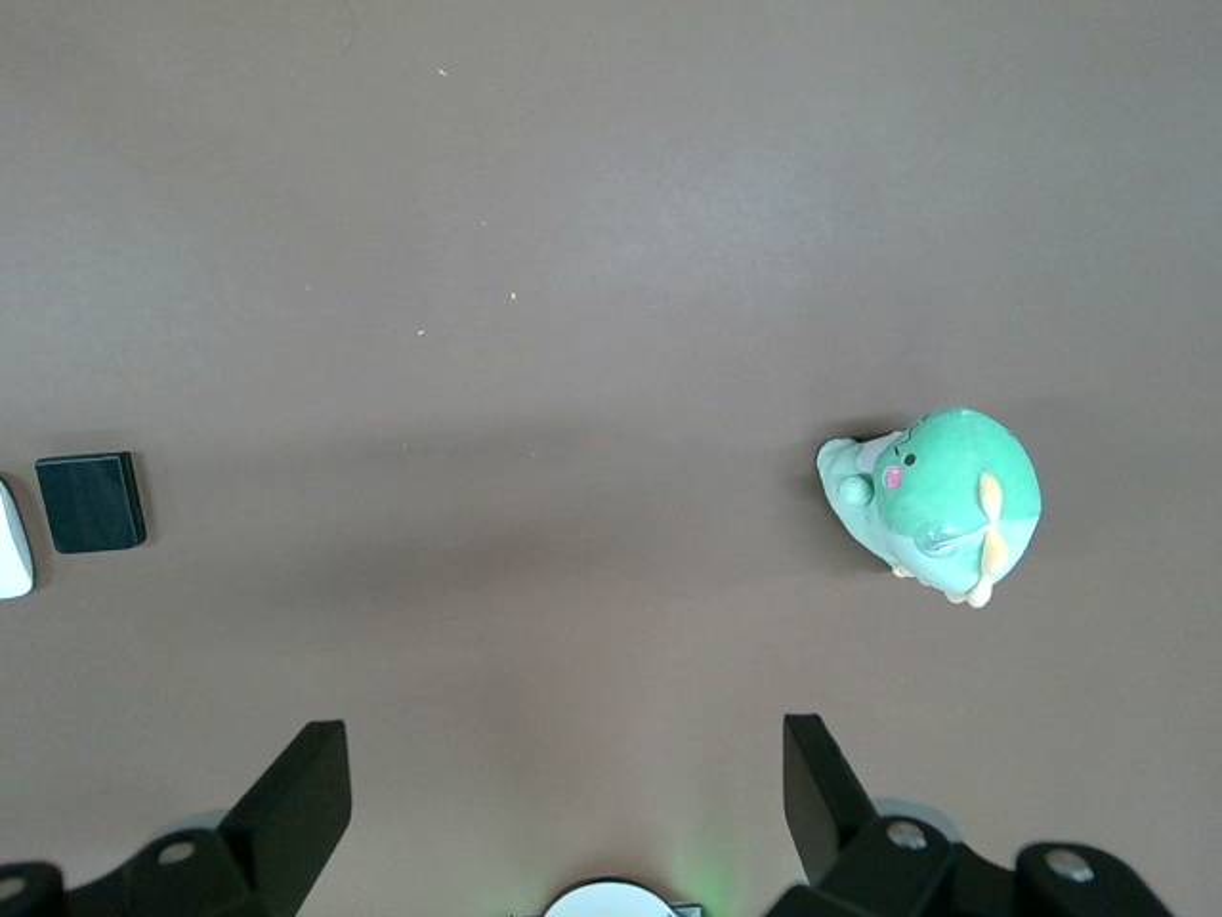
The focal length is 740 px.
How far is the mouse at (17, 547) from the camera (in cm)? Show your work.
Physical size ≈ 8.2 cm
Endpoints: (17, 505), (17, 597)
Apparent size = 597 - 505 = 92 px
Depth = focal length × physical size / apparent size = 740 × 8.2 / 92 = 66.0 cm
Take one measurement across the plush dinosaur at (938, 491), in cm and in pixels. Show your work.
Physical size ≈ 13.3 cm
Endpoints: (870, 440), (1021, 554)
Apparent size = √((1021 - 870)² + (554 - 440)²) = 189 px
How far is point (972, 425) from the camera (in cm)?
47.6
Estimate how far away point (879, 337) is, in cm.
61.4
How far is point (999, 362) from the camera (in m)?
0.62
